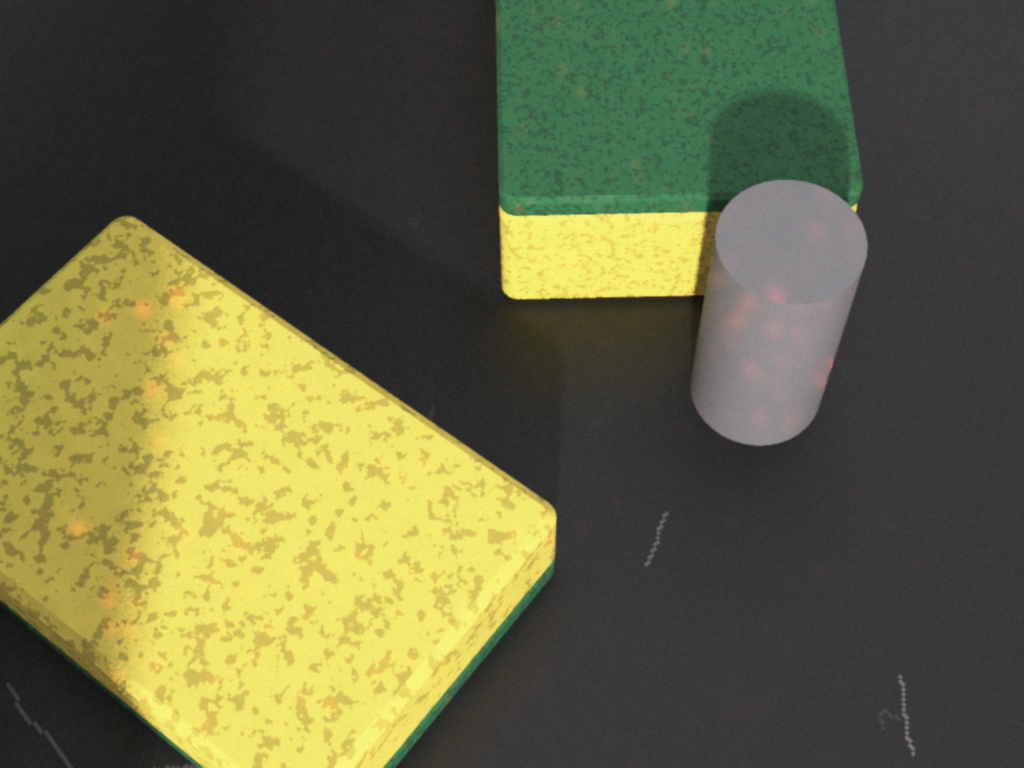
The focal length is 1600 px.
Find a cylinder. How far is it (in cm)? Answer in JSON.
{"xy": [775, 309], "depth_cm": 28.4}
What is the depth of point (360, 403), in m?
0.304
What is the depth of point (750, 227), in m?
0.290
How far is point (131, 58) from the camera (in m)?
0.381
